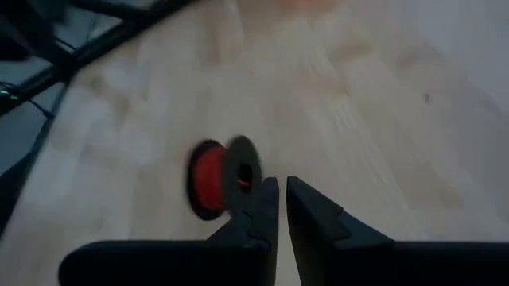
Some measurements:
Q: how far are the fingertips from the spool at column 215, row 179, in inches? Answer: approximately 3.4 in
